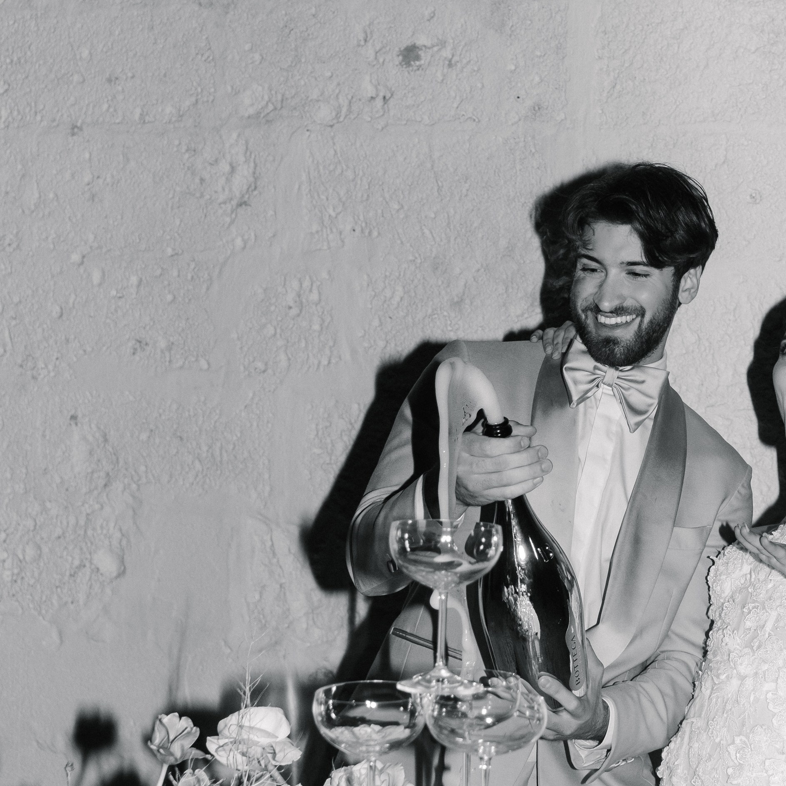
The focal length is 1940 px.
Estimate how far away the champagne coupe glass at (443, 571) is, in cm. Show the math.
Opposite edges: (443, 519), (443, 688)
True size ≈ 15.3 cm
Size in the image = 688 - 519 = 169 px
Depth = focal length × true size / size in the image = 1940 × 15.3 / 169 = 175.6 cm
